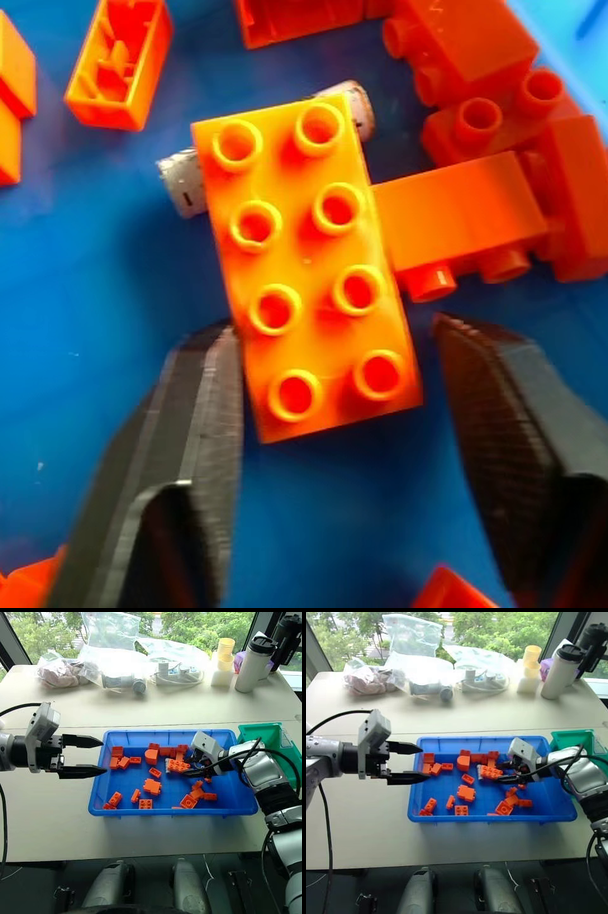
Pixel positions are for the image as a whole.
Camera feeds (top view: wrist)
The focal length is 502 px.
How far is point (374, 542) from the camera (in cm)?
9.3
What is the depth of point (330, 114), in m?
0.10
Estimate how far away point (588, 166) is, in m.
0.10
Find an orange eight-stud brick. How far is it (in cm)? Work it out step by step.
Pixel: (302, 266)
Opposite edges: (271, 108), (343, 424)
Apparent span = sqrt((343 - 271)**2 + (424 - 108)**2) = 324 px
Actual span ~ 6.2 cm
Depth = focal length * actual span / apparent span = 502 * 6.2 / 324 = 9.6 cm
